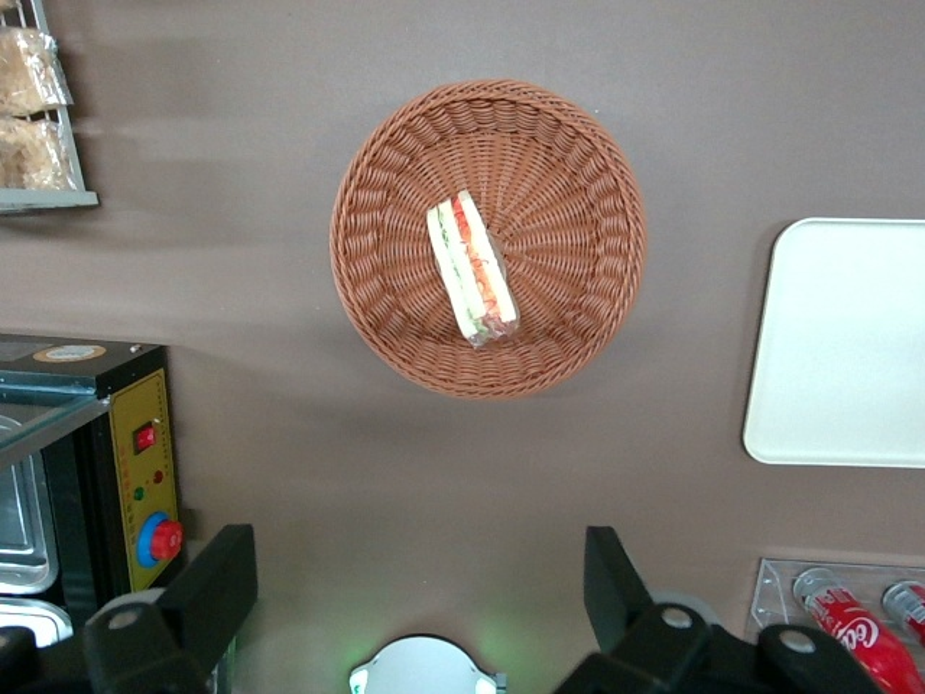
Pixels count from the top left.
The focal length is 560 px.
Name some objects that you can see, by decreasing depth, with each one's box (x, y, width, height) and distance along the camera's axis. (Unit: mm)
1. red soda can: [793, 568, 132, 126]; 615 mm
2. white tray: [743, 218, 182, 249]; 595 mm
3. metal food pan: [0, 599, 72, 49]; 572 mm
4. brown wicker basket: [331, 80, 315, 319]; 545 mm
5. packaged bread: [0, 117, 75, 72]; 533 mm
6. black toaster oven: [0, 334, 184, 309]; 525 mm
7. wrapped sandwich: [426, 191, 93, 156]; 471 mm

